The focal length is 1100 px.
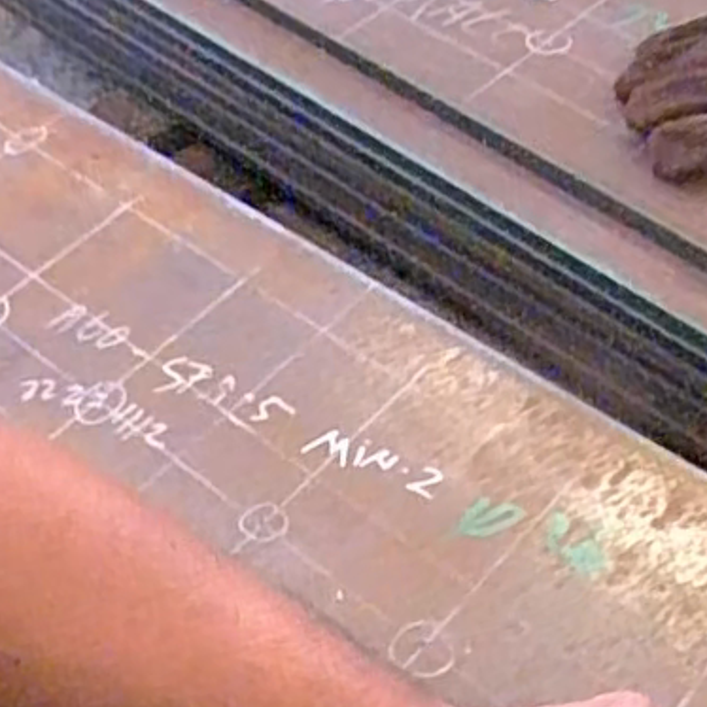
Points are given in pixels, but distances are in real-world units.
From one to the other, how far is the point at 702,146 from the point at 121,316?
1.054 feet

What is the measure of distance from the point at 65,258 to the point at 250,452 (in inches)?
7.34

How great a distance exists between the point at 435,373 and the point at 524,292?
10.8 centimetres

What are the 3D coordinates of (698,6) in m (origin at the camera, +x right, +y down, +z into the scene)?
(0.205, -0.204, 0.656)

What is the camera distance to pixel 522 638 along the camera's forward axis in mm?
453

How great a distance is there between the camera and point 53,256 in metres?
0.652

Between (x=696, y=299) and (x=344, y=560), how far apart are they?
0.218 m

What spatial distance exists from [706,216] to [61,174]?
38.3 cm

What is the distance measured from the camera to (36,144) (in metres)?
0.717

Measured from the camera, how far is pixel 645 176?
0.578 m

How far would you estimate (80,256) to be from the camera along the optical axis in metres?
0.648

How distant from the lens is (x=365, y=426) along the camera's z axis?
1.759ft

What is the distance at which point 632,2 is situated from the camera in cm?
66.8

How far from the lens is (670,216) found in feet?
1.852

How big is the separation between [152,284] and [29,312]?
6.9 cm

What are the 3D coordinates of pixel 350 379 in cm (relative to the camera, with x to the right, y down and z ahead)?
(-0.1, 1.4, 55.6)

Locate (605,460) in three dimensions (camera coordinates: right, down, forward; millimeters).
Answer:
(119, 51, 505)

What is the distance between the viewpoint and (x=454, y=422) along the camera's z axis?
531 mm
